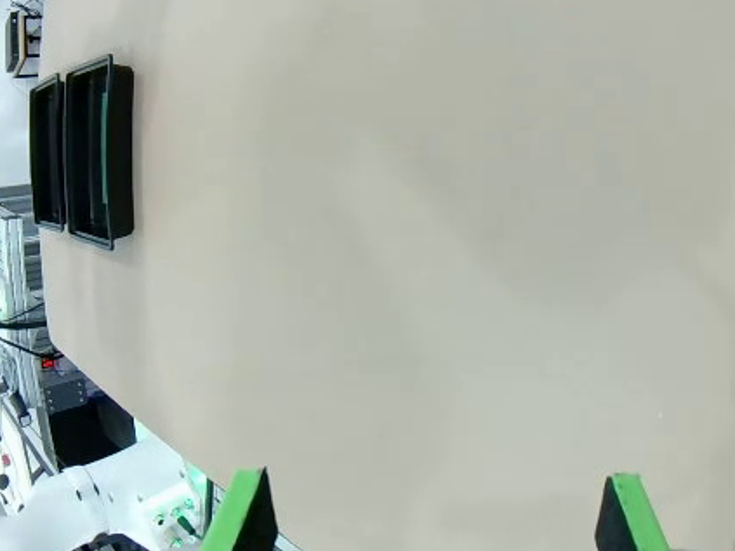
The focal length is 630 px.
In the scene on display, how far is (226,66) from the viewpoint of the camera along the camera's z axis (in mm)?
450

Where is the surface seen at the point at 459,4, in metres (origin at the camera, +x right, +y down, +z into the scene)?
(0.045, -0.142, 0.301)

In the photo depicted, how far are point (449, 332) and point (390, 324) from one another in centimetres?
4.4

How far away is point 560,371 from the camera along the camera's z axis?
0.951ft

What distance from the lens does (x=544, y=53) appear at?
0.27m

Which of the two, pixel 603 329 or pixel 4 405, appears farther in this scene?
pixel 4 405

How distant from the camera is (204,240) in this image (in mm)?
501

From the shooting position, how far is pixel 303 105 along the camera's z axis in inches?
15.54

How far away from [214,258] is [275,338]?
0.309 ft

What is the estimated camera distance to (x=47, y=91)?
72.3 cm

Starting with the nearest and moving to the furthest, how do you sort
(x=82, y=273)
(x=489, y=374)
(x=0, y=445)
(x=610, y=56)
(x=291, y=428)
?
(x=610, y=56), (x=489, y=374), (x=291, y=428), (x=82, y=273), (x=0, y=445)

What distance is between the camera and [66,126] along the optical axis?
0.64m

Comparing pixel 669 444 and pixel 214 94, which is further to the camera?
pixel 214 94

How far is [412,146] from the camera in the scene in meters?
0.34

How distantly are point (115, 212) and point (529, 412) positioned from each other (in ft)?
1.47

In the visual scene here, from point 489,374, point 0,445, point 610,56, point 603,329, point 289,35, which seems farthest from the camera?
point 0,445

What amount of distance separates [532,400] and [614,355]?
2.09 inches

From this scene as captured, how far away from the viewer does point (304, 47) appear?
387mm

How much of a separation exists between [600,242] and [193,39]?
37.8cm

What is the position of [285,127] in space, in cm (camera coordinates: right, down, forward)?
(-5.6, -10.0, 41.0)

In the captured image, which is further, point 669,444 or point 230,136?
point 230,136

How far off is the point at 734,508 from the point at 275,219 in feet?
1.10

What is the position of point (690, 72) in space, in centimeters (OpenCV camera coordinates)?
(13.3, -8.7, 22.5)
